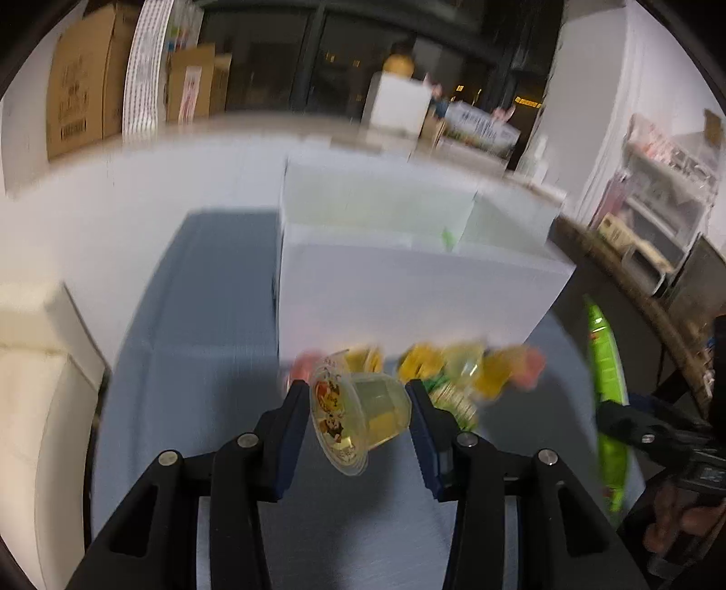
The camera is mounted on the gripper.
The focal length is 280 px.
- depth reading for the surface at (471, 382): 24cm
- the white open box at (408, 290) vs the surface at (348, 258) closest: The surface at (348, 258)
- the yellow jelly cup at (363, 415) camera range: 9cm
- foreground pick, the surface at (444, 413) vs the surface at (162, 208): The surface at (444, 413)
- deeper object, the surface at (156, 210) vs the green triangular snack pack at (454, 399): The surface at (156, 210)
- true distance the green triangular snack pack at (454, 399) to the white open box at (408, 290): 9cm
- the surface at (321, 229) z-depth: 36cm
- the surface at (159, 174) depth: 33cm
